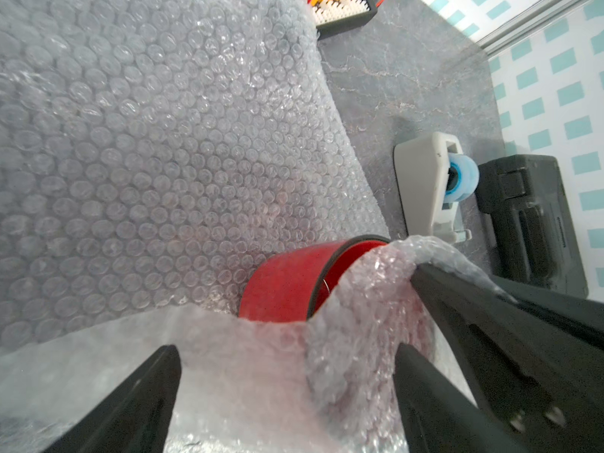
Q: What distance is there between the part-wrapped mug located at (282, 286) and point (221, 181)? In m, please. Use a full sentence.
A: The actual distance between the part-wrapped mug located at (282, 286) and point (221, 181) is close to 0.083 m.
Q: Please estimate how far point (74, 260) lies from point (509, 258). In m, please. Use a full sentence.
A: The vector from point (74, 260) to point (509, 258) has a length of 0.498 m.
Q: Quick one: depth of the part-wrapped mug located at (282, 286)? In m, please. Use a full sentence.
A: The image puts the part-wrapped mug located at (282, 286) at a depth of 0.137 m.
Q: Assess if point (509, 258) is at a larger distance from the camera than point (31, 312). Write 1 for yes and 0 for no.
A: 1
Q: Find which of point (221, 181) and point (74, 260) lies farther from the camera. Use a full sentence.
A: Out of point (221, 181) and point (74, 260), the one further from the camera is point (221, 181).
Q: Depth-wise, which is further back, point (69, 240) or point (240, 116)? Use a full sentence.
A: Of point (69, 240) and point (240, 116), the one sitting further away is point (240, 116).
